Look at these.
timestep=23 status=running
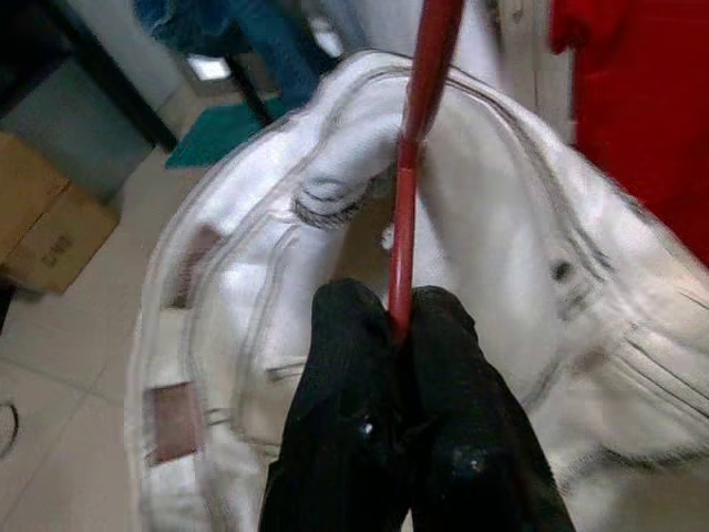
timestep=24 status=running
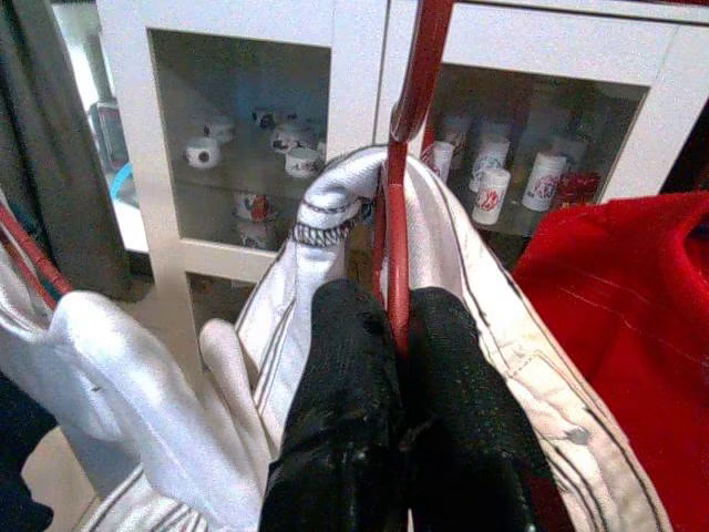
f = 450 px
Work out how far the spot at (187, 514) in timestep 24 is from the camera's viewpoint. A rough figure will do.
16 cm
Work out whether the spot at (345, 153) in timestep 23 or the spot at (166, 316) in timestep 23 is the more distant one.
The spot at (166, 316) in timestep 23
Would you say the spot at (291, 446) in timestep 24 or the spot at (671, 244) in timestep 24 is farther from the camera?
The spot at (671, 244) in timestep 24
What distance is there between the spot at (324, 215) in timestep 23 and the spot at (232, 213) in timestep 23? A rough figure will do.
7 cm
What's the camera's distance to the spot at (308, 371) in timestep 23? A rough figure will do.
7 cm
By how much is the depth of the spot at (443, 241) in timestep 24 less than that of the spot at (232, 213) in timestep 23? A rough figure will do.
5 cm
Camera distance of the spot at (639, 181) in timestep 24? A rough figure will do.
60 cm
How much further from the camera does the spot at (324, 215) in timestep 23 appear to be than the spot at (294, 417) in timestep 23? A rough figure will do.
7 cm
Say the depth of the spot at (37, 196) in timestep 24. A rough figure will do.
107 cm
